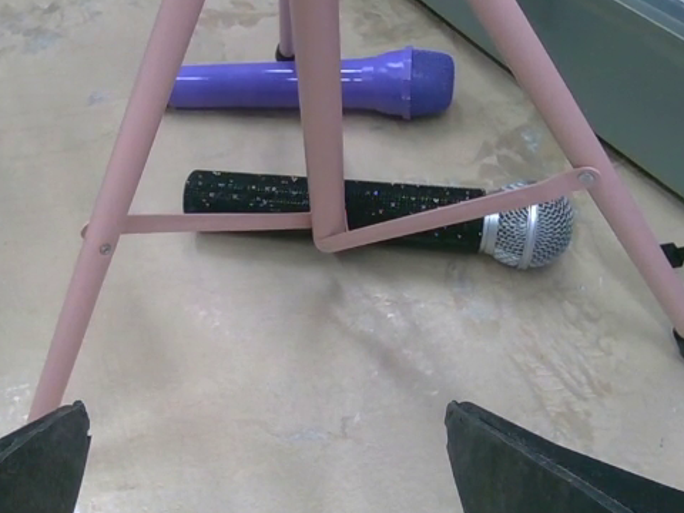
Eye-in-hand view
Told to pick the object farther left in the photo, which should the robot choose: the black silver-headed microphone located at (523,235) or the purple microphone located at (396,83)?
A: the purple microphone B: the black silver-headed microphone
A
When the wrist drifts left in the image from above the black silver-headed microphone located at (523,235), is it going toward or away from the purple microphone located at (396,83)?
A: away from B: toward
B
